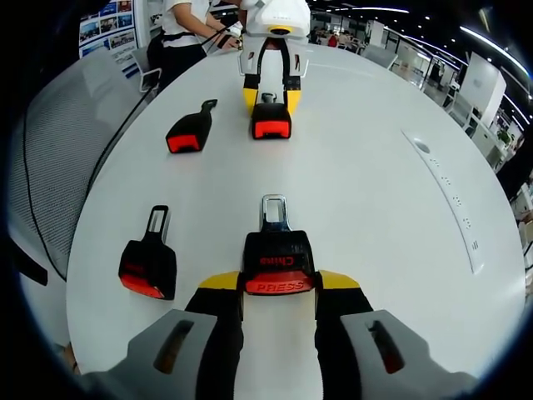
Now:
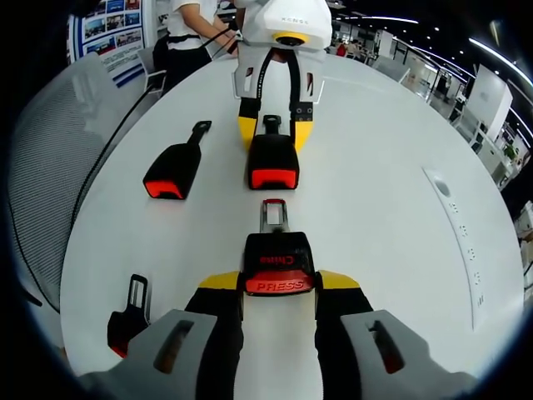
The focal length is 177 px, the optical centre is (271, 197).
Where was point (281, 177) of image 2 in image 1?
[278, 127]
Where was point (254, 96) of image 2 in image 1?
[255, 72]
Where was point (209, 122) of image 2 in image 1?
[215, 100]
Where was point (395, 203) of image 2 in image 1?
[375, 152]
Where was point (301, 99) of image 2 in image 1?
[291, 74]
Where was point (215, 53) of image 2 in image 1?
[208, 49]
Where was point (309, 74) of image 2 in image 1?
[296, 55]
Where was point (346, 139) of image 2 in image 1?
[331, 108]
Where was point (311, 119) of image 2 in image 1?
[299, 89]
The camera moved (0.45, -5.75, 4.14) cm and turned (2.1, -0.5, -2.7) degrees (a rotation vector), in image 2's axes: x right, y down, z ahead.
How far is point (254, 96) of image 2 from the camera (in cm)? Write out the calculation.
Match in image 1: (255, 72)
Lens distortion: too large to triangulate
Estimated depth: about 15.7 cm
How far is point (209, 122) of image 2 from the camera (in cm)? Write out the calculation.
Match in image 1: (215, 100)
Lens distortion: too large to triangulate
Estimated depth: about 25.1 cm
